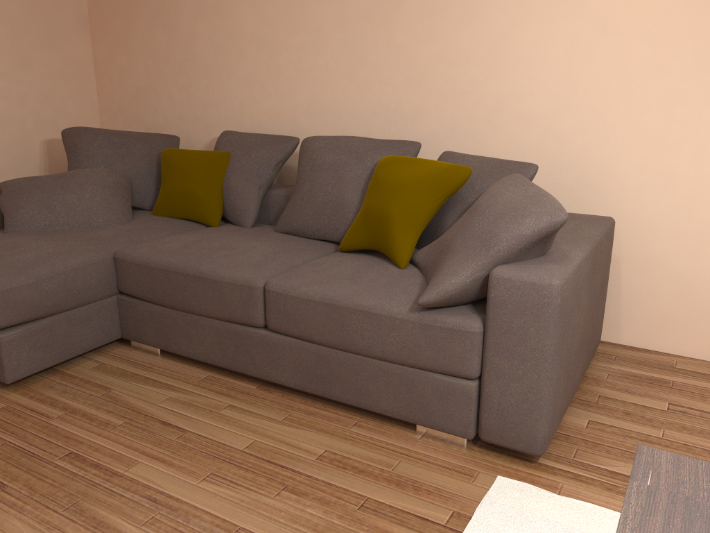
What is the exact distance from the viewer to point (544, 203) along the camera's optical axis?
2.26m

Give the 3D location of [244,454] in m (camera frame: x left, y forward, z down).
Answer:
(0.43, 2.41, 0.74)

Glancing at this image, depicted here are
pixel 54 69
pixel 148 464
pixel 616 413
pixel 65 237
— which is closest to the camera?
pixel 148 464

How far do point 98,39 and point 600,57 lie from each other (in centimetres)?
385

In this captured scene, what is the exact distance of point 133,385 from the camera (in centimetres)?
296

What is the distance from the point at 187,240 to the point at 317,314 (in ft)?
3.62

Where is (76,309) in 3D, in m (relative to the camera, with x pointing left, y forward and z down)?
(1.41, 3.11, 0.22)

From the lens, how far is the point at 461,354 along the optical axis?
7.65 ft

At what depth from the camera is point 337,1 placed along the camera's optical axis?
3824mm

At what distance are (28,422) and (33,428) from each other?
61 millimetres

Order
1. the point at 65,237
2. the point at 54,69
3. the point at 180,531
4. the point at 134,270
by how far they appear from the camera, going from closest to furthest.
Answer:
1. the point at 180,531
2. the point at 134,270
3. the point at 65,237
4. the point at 54,69

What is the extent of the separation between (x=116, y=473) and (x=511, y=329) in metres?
1.55

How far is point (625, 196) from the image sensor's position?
10.7ft

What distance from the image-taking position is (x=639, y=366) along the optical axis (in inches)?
125

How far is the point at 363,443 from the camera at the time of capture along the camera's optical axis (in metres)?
2.49

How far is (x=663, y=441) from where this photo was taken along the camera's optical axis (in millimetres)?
2506

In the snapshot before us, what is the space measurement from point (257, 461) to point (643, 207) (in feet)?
7.64

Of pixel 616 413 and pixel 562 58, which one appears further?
pixel 562 58

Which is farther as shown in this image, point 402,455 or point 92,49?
point 92,49

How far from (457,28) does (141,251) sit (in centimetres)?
214

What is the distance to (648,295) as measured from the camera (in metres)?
3.32

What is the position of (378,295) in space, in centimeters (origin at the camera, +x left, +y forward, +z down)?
(-10, 254, 12)
